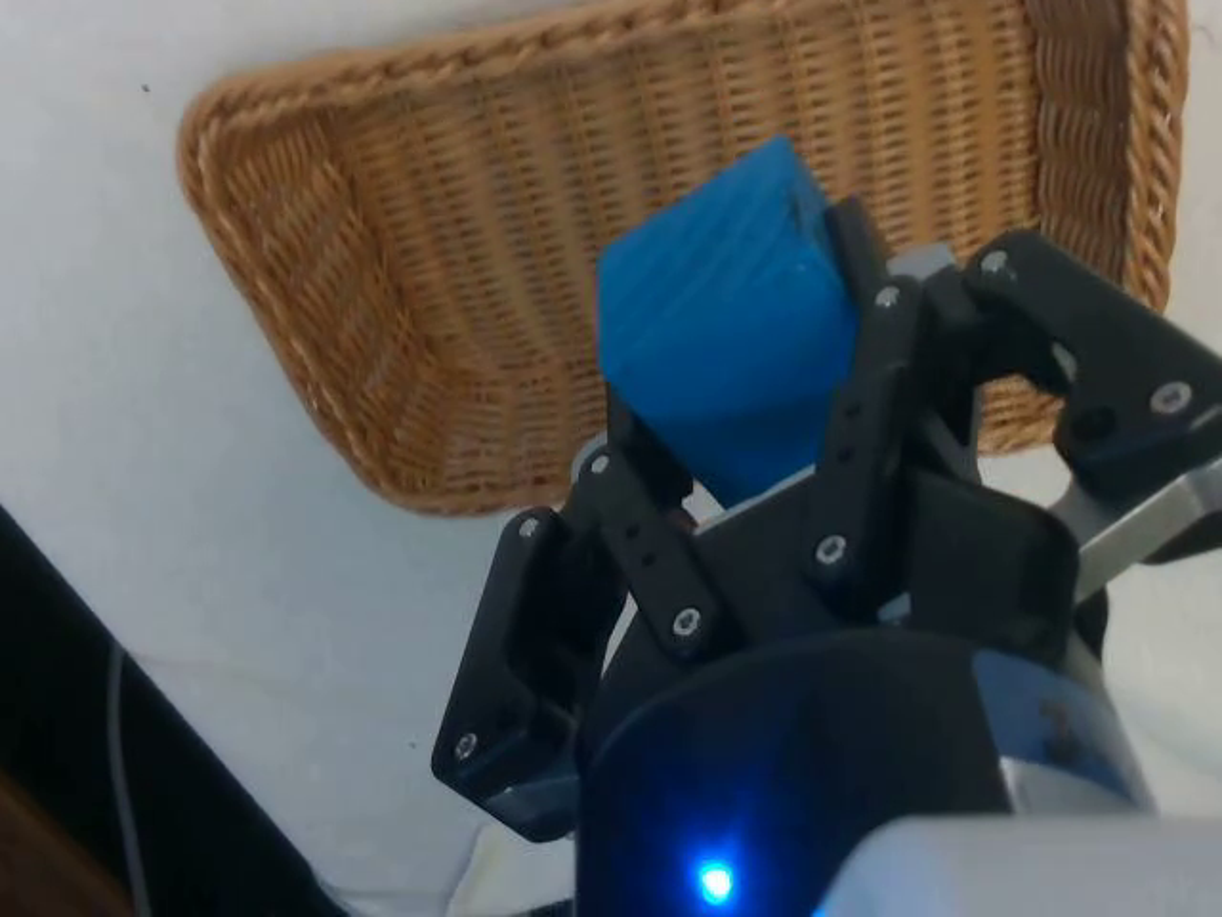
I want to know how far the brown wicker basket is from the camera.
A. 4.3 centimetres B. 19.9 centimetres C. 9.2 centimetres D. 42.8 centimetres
D.
